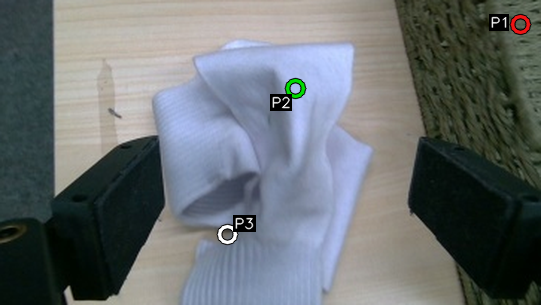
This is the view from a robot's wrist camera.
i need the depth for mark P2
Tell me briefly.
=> Close to 148 millimetres.
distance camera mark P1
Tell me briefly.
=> I'd say 236 millimetres.
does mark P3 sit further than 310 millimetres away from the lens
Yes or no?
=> No
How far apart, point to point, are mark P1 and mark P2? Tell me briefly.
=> Roughly 203 millimetres in a straight line.
